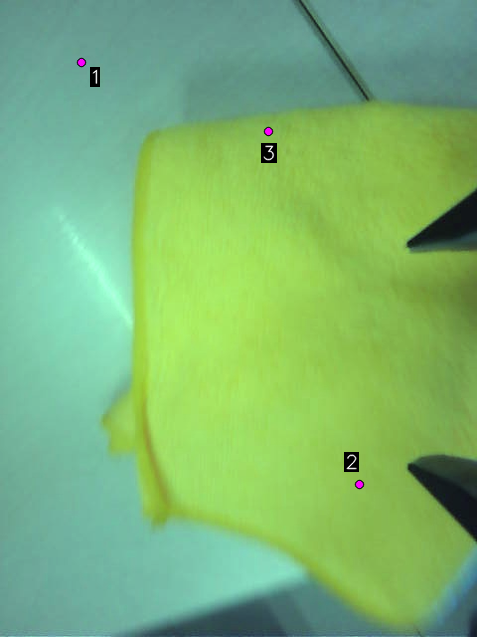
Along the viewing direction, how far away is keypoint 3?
6.1 inches
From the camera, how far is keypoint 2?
6.6 inches
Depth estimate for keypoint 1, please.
6.9 inches
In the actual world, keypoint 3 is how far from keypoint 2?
5.1 inches
